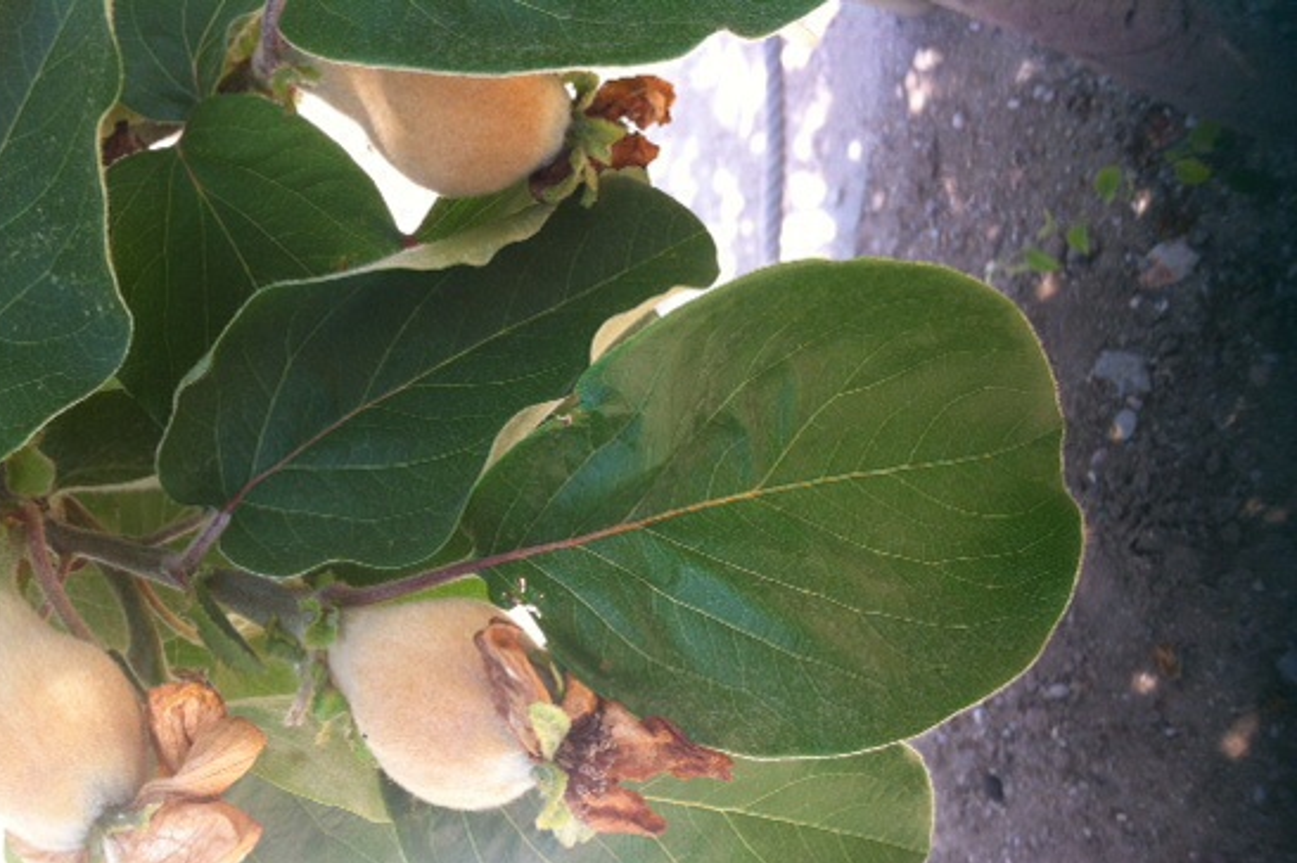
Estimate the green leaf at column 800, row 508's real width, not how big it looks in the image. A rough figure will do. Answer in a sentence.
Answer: Edge to edge, the green leaf at column 800, row 508 spans 7 cm.
